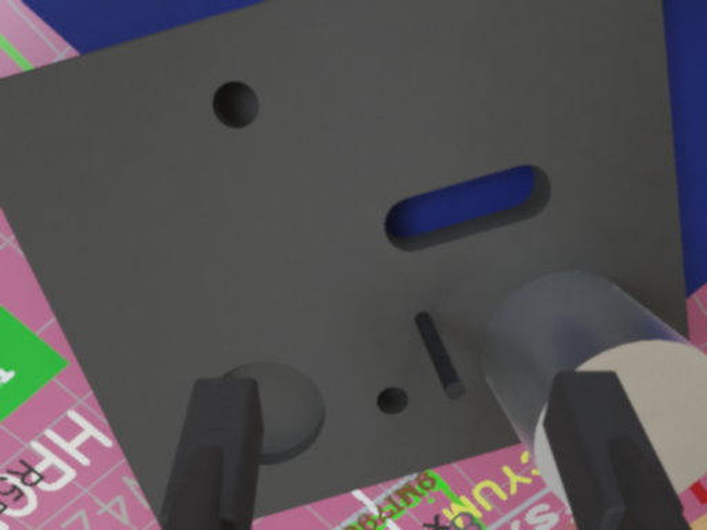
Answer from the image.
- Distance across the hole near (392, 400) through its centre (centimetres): 1.0
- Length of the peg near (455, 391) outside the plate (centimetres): 4.0
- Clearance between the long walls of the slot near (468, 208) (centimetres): 1.6
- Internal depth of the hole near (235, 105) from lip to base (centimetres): 1.0
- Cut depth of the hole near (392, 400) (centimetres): 0.9
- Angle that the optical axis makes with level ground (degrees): 69
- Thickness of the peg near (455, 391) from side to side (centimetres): 0.5
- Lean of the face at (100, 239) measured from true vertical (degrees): 90
